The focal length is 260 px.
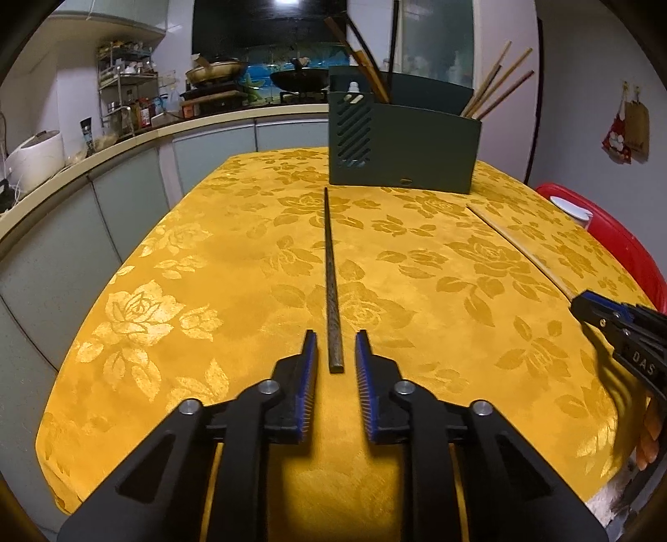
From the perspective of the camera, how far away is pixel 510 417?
0.090 metres

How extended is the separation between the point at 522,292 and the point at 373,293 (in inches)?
4.86

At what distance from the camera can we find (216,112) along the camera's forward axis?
32.42 inches

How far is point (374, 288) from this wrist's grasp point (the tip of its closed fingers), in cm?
5.2

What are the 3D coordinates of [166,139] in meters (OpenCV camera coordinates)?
(-0.688, -0.566, 0.786)

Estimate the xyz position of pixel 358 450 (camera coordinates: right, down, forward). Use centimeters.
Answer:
(1.0, 7.1, 8.8)

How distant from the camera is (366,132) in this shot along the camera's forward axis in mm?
283

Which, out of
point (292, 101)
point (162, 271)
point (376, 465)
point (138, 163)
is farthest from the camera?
point (292, 101)

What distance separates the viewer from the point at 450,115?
10.09 inches

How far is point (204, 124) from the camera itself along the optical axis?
78.9cm

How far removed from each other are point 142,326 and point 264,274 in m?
0.096

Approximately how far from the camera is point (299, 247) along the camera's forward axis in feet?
0.672

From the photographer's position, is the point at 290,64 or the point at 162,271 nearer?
the point at 162,271

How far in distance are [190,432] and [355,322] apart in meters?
0.106

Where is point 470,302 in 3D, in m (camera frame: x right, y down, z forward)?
(0.092, 0.017, 0.155)

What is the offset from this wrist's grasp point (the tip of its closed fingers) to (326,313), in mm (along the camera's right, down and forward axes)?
(-4, -13, 19)

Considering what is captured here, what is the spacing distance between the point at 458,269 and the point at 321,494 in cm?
17.5

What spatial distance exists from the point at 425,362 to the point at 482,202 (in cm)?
28.7

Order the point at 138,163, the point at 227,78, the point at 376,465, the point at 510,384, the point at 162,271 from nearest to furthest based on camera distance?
the point at 376,465, the point at 510,384, the point at 162,271, the point at 138,163, the point at 227,78

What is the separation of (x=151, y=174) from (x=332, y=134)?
3.030 feet

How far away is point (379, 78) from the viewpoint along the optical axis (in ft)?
0.759

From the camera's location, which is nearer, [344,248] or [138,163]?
[344,248]

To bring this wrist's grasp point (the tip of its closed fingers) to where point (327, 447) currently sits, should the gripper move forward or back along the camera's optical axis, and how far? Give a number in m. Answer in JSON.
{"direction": "back", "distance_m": 0.042}

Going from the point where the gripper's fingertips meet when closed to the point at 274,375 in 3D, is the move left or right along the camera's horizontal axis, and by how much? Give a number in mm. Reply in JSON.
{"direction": "left", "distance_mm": 22}

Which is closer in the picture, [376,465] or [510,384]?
[376,465]

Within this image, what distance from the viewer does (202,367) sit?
0.383ft

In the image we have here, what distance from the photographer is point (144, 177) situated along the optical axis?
2.410 feet
